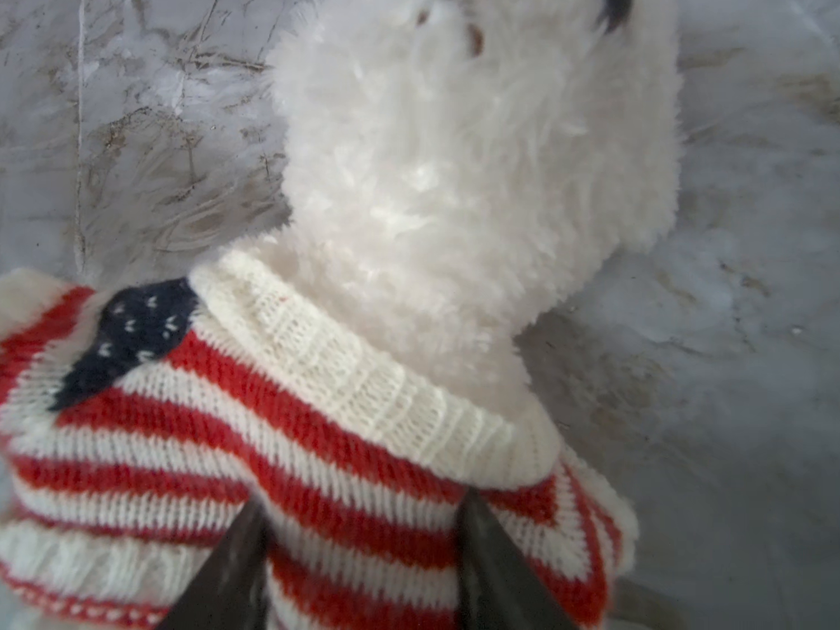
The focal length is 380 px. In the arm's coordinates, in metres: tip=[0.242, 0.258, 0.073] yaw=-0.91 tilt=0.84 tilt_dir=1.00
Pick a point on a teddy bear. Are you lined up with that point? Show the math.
Teddy bear: at (311, 379)
Going straight down, the gripper lands at: (360, 506)
Gap right in the image ≈ -0.003 m
Gap up in the image ≈ 0.027 m
Image right, in the arm's axes = (cos(yaw), sin(yaw)) = (cos(-0.91), sin(-0.91)) = (0.614, -0.790)
Image up, in the arm's axes = (-sin(yaw), cos(yaw)) = (0.790, 0.614)
Move = gap right · image right + gap up · image up = -0.003 · (0.614, -0.790) + 0.027 · (0.790, 0.614) = (0.019, 0.019) m
New position = tip + move = (0.242, 0.258) + (0.019, 0.019) = (0.261, 0.277) m
Length of the move = √(0.019² + 0.019²) = 0.027 m
Lined up (within 0.02 m)? 0.027 ≥ 0.02, so no
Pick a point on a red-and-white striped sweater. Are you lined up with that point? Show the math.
Red-and-white striped sweater: at (270, 409)
Going straight down, the gripper lands at: (360, 506)
Gap right in the image ≈ -0.012 m
Gap up in the image ≈ 0.022 m
Image right, in the arm's axes = (cos(yaw), sin(yaw)) = (cos(-0.91), sin(-0.91)) = (0.614, -0.790)
Image up, in the arm's axes = (-sin(yaw), cos(yaw)) = (0.790, 0.614)
Move = gap right · image right + gap up · image up = -0.012 · (0.614, -0.790) + 0.022 · (0.790, 0.614) = (0.010, 0.023) m
New position = tip + move = (0.242, 0.258) + (0.010, 0.023) = (0.252, 0.281) m
Length of the move = √(0.010² + 0.023²) = 0.025 m
Lined up (within 0.02 m)? 0.025 ≥ 0.02, so no
